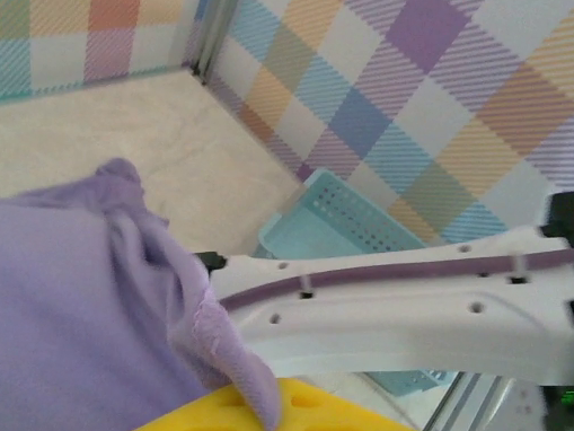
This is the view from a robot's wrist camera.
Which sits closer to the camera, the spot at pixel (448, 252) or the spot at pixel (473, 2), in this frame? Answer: spot at pixel (448, 252)
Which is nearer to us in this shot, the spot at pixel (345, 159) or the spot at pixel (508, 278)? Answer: spot at pixel (508, 278)
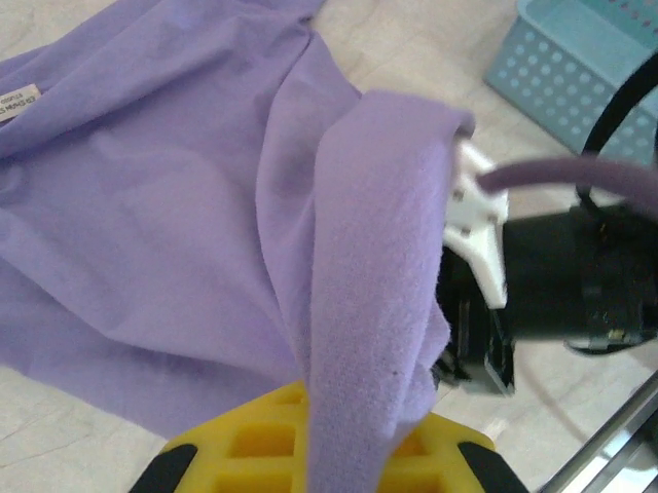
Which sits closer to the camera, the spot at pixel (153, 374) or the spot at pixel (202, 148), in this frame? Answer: spot at pixel (153, 374)
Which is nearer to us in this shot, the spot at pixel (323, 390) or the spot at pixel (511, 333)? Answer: spot at pixel (323, 390)
